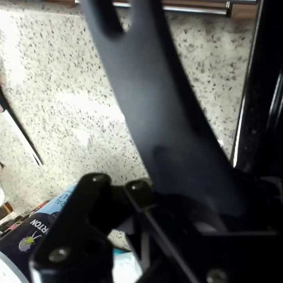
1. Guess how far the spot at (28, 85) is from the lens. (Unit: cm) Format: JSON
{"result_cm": 36.9}
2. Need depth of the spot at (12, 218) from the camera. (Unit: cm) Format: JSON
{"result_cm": 59.9}
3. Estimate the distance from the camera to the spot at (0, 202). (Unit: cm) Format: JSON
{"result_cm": 57.7}
